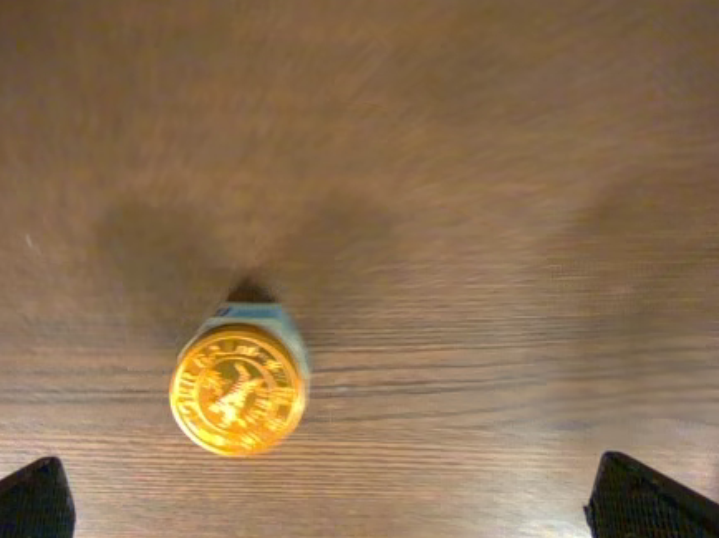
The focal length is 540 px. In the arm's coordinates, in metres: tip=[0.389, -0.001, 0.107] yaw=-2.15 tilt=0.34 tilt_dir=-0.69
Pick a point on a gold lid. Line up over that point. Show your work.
Gold lid: pixel (237, 393)
Spot straight below the gripper: (322, 342)
Gap right in the picture ≈ -0.026 m
Gap up in the picture ≈ -0.004 m
Picture right, in the arm's axes = (cos(yaw), sin(yaw)) = (cos(-2.15), sin(-2.15)) = (-0.547, -0.837)
Picture up, in the arm's axes = (-sin(yaw), cos(yaw)) = (0.837, -0.547)
Move = gap right * picture right + gap up * picture up = -0.026 * (-0.547, -0.837) + (-0.004) * (0.837, -0.547) = (0.011, 0.024) m
Goal = tip + move = (0.389, -0.001) + (0.011, 0.024) = (0.400, 0.023) m
Distance to move = sqrt(0.011^2 + 0.024^2) = 0.026 m
Already lined up (within 0.02 m)? 0.026 >= 0.02, so no
